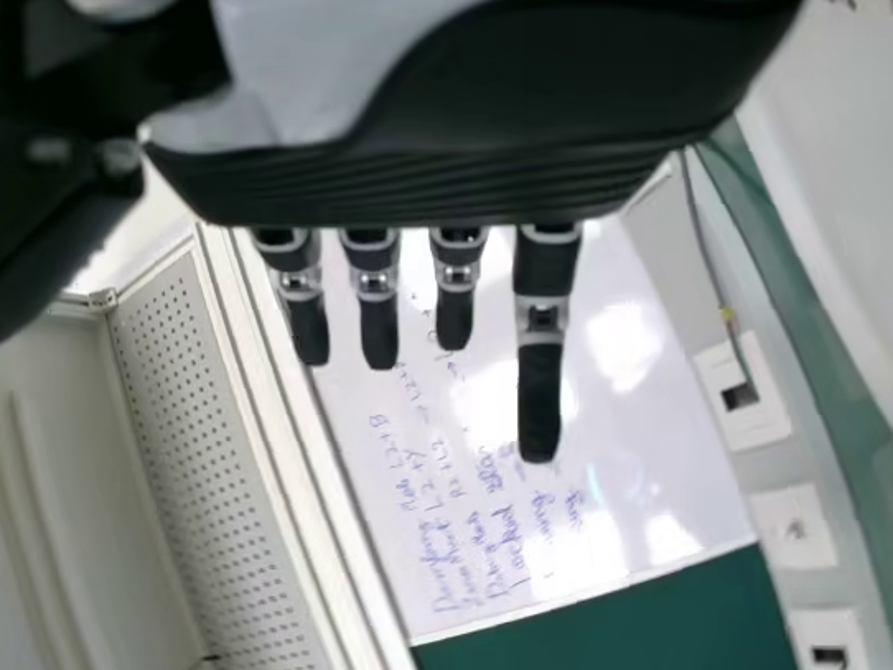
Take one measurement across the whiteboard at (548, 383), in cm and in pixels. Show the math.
True span ≈ 32.8 cm
Opposite edges: (343, 459), (676, 337)
Apparent span = √((676 - 343)² + (459 - 337)²) = 355 px
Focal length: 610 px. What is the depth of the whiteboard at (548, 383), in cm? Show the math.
Depth = focal length · true span / apparent span = 610 · 32.8 / 355 = 56.4 cm
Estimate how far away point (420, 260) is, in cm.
56.5
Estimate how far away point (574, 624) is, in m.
0.51
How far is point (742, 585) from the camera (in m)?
0.46
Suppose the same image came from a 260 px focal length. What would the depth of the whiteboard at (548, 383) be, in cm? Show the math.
Depth = focal length · true span / apparent span = 260 · 32.8 / 355 = 24.0 cm
